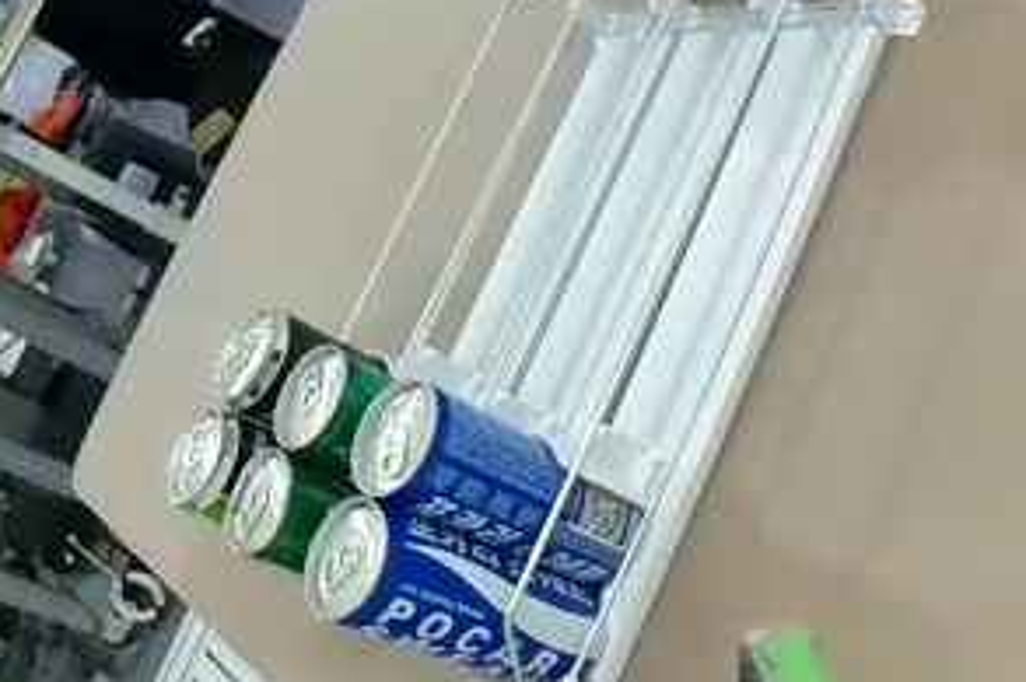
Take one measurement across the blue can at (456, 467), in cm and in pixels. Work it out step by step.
Real span ~ 13.2 cm
Opposite edges: (363, 419), (621, 552)
Span in pixels = sqrt((621 - 363)**2 + (552 - 419)**2) = 290 px
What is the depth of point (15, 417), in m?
2.976
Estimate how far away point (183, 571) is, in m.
0.899
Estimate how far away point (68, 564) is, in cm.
289.2
